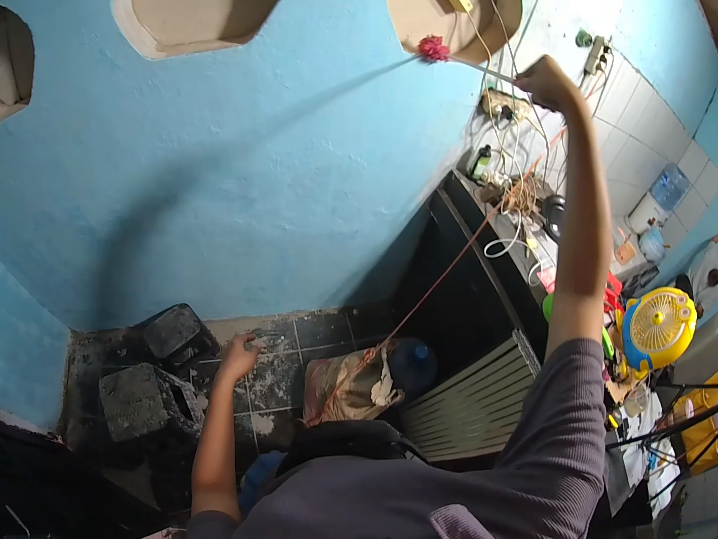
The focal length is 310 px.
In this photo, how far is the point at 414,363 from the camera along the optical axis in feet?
4.00

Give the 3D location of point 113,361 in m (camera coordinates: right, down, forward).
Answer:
(-1.295, 0.501, 1.232)

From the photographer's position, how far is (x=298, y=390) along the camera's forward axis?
1.44 metres

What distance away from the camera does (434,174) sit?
1.08 meters

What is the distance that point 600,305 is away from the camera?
0.924 ft

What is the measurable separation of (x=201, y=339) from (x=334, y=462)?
1289 millimetres

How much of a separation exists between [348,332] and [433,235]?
73.1cm

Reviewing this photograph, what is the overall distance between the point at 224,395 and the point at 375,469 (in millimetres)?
292

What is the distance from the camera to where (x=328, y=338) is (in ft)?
5.34

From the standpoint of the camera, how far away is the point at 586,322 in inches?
10.87

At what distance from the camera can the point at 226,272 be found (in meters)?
1.24

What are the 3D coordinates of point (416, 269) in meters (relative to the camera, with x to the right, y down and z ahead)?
(0.267, 0.002, 1.438)

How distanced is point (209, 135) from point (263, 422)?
4.067ft

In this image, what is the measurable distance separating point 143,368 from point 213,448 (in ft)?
2.48

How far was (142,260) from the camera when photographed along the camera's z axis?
102.5 cm

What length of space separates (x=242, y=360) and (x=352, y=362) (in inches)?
31.03

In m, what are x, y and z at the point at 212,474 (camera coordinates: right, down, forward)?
(-0.215, 0.313, 0.360)

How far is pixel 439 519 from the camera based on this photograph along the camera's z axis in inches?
6.68
